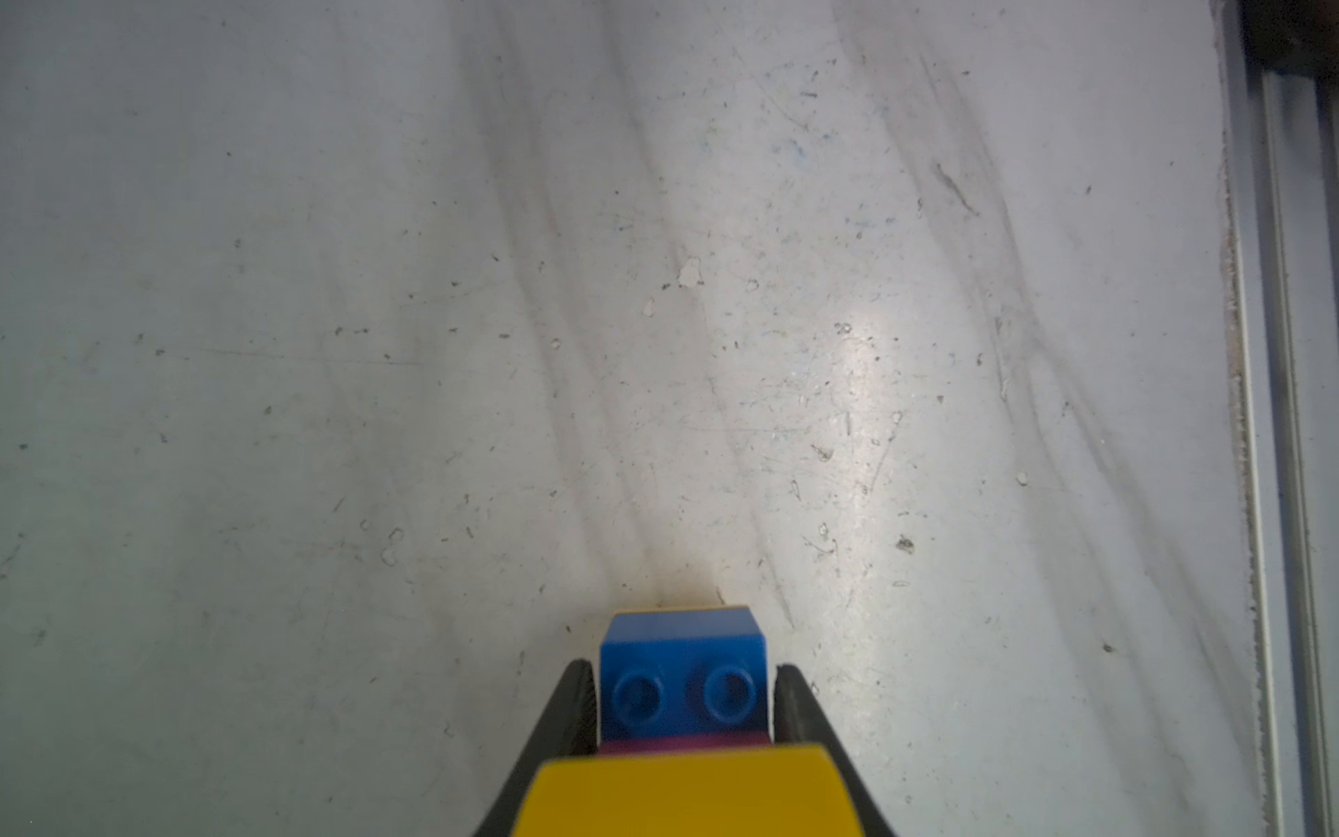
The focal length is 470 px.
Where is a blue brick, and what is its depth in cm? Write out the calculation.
Position in the image: (681, 660)
Opposite edges: (600, 678), (766, 669)
Size in the image = √((766 − 600)² + (678 − 669)²) = 166 px
Real size ≈ 3.2 cm
Depth = focal length × real size / size in the image = 470 × 3.2 / 166 = 9.1 cm
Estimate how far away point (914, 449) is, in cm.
13.4
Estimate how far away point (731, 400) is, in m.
0.128
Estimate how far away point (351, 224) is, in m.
0.120
